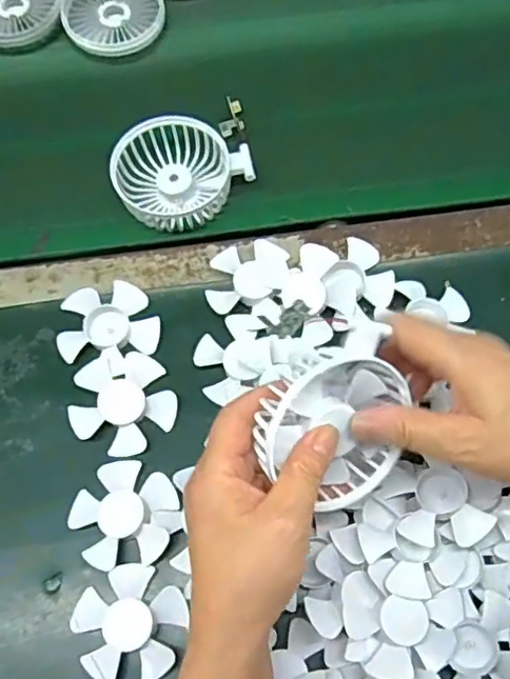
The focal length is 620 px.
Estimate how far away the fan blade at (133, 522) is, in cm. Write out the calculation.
Opposite edges: (68, 516), (183, 516)
True size: about 7.7 cm
Size in the image = 183 - 68 = 115 px
Distance = focal length * true size / size in the image = 620 * 7.7 / 115 = 41.5 cm
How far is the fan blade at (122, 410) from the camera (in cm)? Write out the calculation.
Opposite edges: (67, 408), (177, 408)
True size: about 7.8 cm
Size in the image = 177 - 67 = 110 px
Distance = focal length * true size / size in the image = 620 * 7.8 / 110 = 44.0 cm
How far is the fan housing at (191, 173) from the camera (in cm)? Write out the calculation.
Opposite edges: (109, 173), (255, 173)
True size: about 11.8 cm
Size in the image = 255 - 109 = 146 px
Distance = focal length * true size / size in the image = 620 * 11.8 / 146 = 50.1 cm
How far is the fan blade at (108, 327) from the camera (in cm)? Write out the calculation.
Opposite edges: (57, 336), (160, 336)
True size: about 7.7 cm
Size in the image = 160 - 57 = 103 px
Distance = focal length * true size / size in the image = 620 * 7.7 / 103 = 46.3 cm
